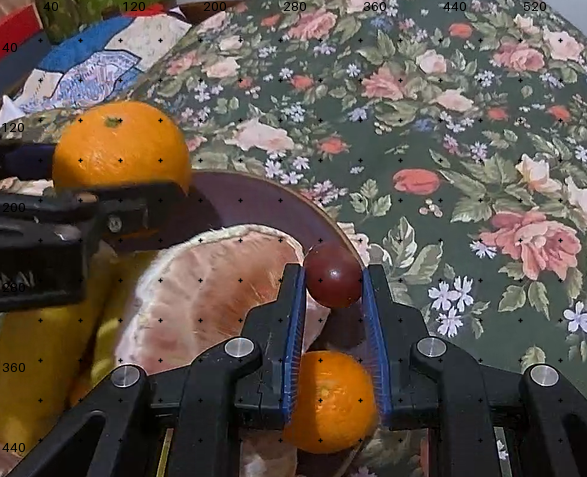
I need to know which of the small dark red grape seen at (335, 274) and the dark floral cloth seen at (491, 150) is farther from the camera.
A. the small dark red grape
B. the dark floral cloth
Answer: B
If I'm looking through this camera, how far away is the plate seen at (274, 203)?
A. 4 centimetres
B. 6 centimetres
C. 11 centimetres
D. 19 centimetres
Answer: D
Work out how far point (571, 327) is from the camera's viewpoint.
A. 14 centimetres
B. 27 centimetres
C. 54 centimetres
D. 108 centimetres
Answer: A
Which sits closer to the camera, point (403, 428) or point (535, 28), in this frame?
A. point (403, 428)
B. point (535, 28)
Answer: A
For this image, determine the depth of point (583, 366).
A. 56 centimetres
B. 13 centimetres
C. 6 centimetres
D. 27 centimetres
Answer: B
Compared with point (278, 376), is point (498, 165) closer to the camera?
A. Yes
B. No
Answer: B
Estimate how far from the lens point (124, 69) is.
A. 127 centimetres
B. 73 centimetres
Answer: B
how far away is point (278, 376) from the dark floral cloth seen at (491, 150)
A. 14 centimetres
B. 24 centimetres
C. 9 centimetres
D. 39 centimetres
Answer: B
